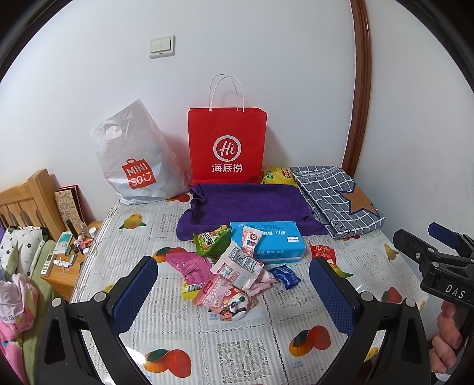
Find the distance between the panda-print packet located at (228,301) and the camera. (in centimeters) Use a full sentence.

From where the picture was taken, the panda-print packet located at (228,301) is about 26.5 centimeters away.

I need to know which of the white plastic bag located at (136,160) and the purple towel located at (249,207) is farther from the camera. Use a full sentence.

Comparing how far the white plastic bag located at (136,160) and the purple towel located at (249,207) are from the camera, the farther is the purple towel.

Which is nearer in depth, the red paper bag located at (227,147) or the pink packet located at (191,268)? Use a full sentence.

Of the red paper bag located at (227,147) and the pink packet located at (191,268), the lower depth value goes to the pink packet.

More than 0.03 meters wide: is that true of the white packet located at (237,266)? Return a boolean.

True

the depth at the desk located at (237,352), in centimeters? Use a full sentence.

In this image, the depth of the desk located at (237,352) is roughly 22.2 centimeters.

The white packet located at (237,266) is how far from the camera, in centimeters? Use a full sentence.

The distance between the lens and the white packet located at (237,266) is 29.4 centimeters.

